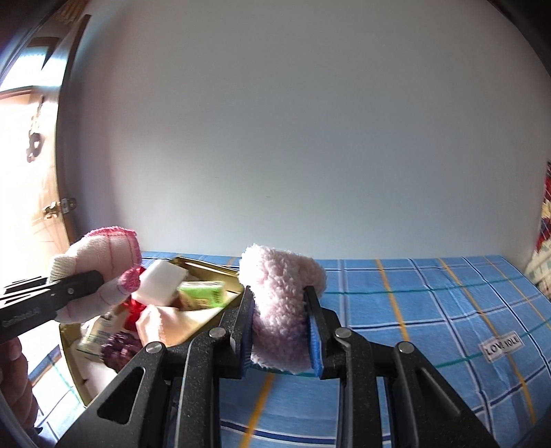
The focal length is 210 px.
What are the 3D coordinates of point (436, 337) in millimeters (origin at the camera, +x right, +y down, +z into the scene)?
(200, 127, 189)

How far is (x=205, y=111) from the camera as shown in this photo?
384mm

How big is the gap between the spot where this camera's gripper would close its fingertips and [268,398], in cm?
12.1

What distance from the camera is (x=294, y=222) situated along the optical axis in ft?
1.402

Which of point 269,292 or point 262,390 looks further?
point 262,390

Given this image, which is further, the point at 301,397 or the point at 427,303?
the point at 427,303

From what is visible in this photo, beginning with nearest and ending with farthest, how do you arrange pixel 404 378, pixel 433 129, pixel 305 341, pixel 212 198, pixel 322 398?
1. pixel 404 378
2. pixel 305 341
3. pixel 322 398
4. pixel 433 129
5. pixel 212 198

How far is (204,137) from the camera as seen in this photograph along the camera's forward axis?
406 mm

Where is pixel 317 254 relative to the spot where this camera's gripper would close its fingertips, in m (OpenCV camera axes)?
(0.082, -0.001, 0.310)

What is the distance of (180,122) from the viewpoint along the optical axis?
40.4 cm

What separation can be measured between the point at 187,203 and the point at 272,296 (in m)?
0.446

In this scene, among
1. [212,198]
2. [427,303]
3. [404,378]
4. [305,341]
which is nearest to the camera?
[404,378]

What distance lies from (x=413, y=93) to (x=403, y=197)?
22.0 cm

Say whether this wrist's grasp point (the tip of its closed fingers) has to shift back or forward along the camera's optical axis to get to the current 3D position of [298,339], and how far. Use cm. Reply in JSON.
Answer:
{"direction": "back", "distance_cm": 4.2}

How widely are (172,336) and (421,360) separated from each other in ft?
0.756

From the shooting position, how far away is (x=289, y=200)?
1.363 feet

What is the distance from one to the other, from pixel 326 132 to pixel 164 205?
1.379ft

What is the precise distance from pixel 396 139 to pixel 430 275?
265 millimetres

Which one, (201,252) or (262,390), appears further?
(201,252)

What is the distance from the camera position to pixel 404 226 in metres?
0.377

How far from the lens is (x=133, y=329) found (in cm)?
22.7

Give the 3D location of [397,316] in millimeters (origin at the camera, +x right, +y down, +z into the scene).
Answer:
(165, 110, 244)

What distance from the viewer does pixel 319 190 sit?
1.298ft

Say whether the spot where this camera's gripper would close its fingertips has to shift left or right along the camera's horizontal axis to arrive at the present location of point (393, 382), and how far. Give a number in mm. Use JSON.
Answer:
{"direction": "right", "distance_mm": 41}

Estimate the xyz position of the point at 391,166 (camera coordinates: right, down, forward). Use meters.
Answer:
(0.215, -0.135, 0.346)

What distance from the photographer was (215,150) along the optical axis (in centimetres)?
41.2

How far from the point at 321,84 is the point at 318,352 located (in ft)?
1.383
